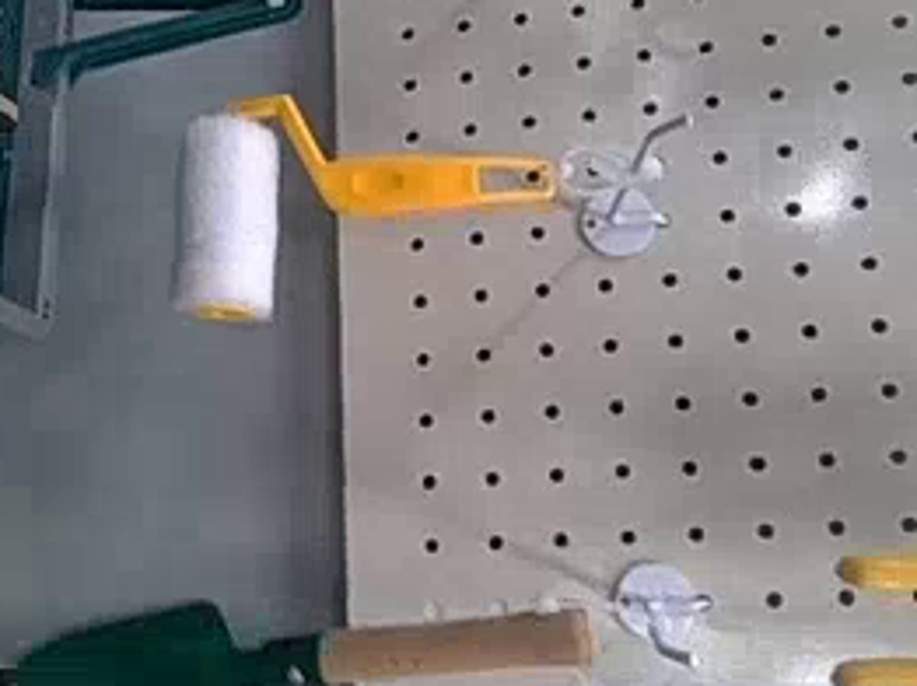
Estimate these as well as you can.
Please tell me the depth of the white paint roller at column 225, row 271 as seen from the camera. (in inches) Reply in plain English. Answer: 11.9 in.
